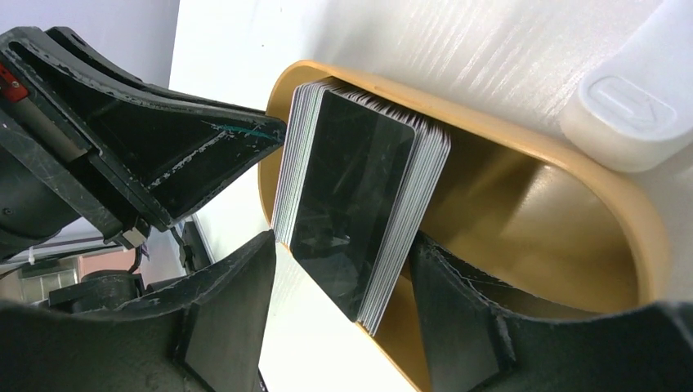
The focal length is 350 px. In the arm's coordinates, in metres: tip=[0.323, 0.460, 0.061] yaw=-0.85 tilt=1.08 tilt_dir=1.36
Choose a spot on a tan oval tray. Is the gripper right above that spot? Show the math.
Tan oval tray: pixel (538, 216)
Spot straight below the gripper: (341, 236)
Offset right in the picture ≈ 0.060 m
Offset up in the picture ≈ 0.011 m
Picture right, in the arm's axes = (cos(yaw), sin(yaw)) = (cos(-0.85), sin(-0.85)) = (0.660, -0.751)
Picture up, in the arm's axes = (-sin(yaw), cos(yaw)) = (0.751, 0.660)
Move = offset right × picture right + offset up × picture up = 0.060 × (0.660, -0.751) + 0.011 × (0.751, 0.660) = (0.048, -0.038) m
Goal = tip + move = (0.323, 0.460) + (0.048, -0.038) = (0.371, 0.422) m
Length of the move = √(0.048² + (-0.038)²) = 0.061 m
Lined up (within 0.02 m)? 0.061 ≥ 0.02, so no
